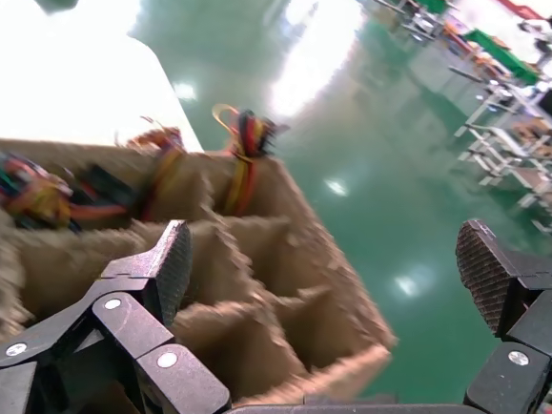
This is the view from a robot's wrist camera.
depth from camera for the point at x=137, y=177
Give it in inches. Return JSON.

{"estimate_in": 16.3}

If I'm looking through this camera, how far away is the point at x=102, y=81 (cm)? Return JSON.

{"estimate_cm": 88.6}

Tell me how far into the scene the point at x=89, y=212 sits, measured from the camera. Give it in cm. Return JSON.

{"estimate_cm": 35.7}

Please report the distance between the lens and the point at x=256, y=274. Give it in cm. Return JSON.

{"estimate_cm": 51.1}

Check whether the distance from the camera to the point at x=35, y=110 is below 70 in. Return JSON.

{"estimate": true}

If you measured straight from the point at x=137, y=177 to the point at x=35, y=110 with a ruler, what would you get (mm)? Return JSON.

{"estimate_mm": 448}

